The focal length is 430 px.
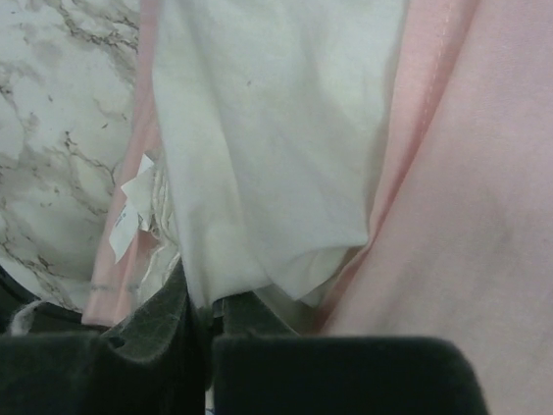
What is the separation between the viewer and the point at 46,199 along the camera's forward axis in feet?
1.21

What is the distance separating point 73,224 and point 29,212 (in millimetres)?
43

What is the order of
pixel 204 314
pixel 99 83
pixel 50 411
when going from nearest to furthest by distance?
pixel 50 411
pixel 204 314
pixel 99 83

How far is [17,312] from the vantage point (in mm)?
230

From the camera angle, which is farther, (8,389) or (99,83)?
(99,83)

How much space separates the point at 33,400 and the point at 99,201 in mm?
367

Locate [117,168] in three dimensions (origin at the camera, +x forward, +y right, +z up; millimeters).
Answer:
(362, -141, 35)

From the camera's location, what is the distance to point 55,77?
1.153 feet

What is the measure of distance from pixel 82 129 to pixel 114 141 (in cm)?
3.0

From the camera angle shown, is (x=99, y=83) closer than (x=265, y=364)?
No

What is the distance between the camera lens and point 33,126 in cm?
35.8

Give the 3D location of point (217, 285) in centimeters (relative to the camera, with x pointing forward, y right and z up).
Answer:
(10.3, -1.5, -1.9)

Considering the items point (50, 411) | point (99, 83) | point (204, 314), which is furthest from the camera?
point (99, 83)

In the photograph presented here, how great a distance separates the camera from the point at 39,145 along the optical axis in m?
0.36

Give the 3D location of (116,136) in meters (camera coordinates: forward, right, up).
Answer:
(0.358, -0.140, 0.062)

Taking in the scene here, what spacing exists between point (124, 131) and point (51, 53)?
93 millimetres

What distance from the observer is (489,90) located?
166 millimetres

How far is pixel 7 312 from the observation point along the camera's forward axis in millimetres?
226

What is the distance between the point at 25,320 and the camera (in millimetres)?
232

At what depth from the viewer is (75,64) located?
13.76 inches

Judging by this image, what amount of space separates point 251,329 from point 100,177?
0.33 m

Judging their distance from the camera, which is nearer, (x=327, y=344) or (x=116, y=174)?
(x=327, y=344)
